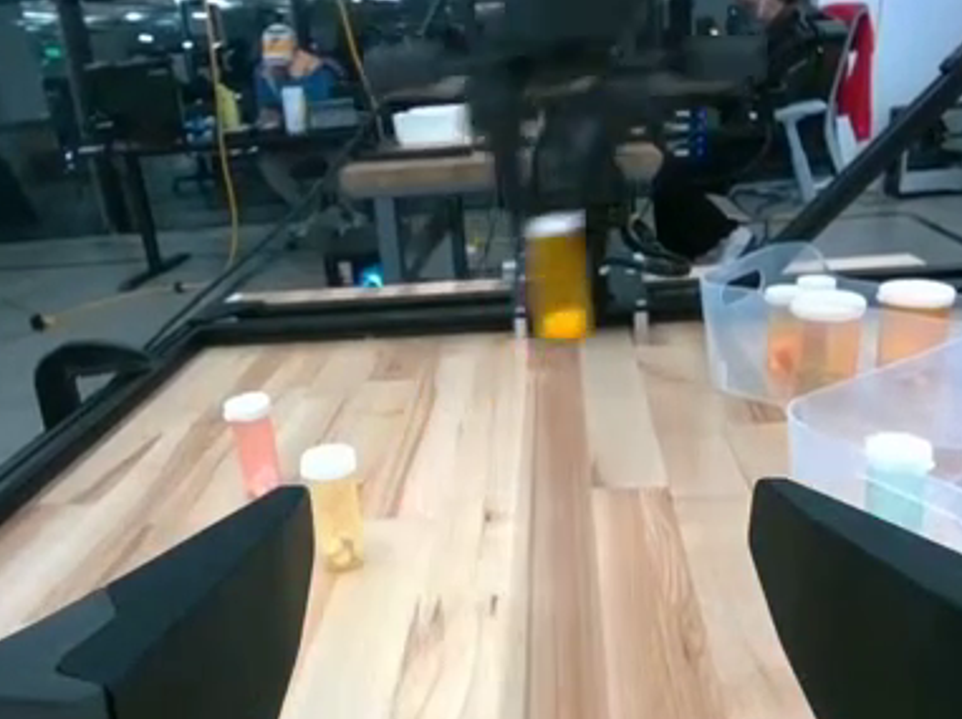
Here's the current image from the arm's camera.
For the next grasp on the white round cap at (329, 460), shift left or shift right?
left

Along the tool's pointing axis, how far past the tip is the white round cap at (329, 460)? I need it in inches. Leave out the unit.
10.8

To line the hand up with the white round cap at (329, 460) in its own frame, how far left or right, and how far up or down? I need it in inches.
left: 2.9 and down: 4.9

